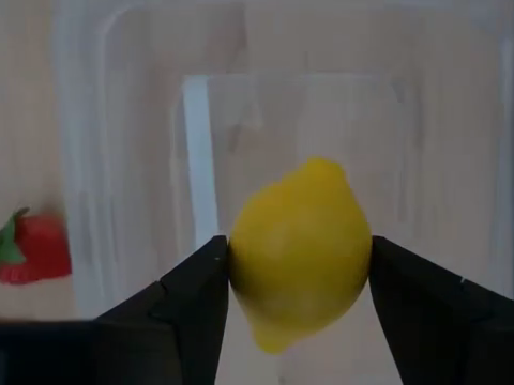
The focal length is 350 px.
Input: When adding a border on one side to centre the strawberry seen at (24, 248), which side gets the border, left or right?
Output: Left
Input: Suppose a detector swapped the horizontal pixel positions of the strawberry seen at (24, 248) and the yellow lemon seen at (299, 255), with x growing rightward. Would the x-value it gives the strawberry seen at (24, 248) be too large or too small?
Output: Too large
